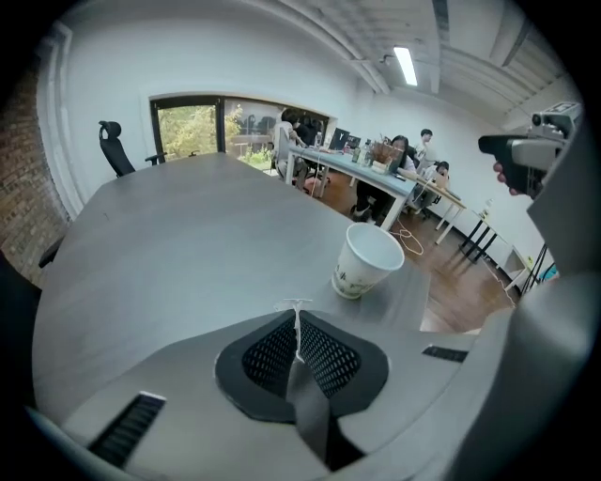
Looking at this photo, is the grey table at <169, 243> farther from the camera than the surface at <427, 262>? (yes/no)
No.
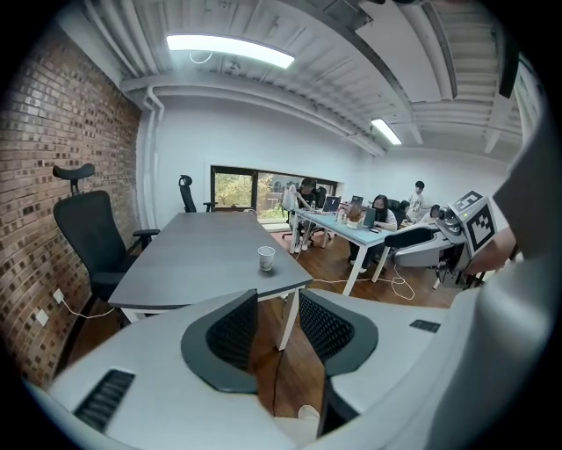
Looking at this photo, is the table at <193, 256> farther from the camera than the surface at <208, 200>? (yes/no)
No.
